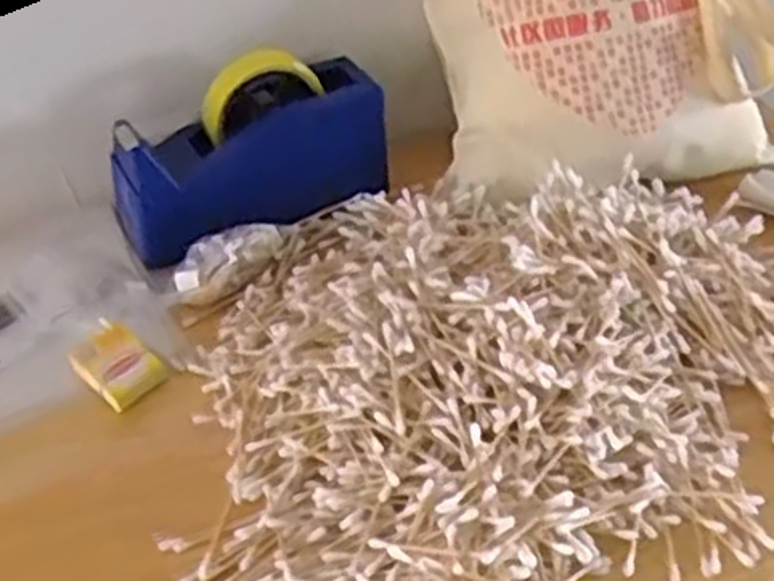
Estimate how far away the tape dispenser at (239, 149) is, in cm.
75.8
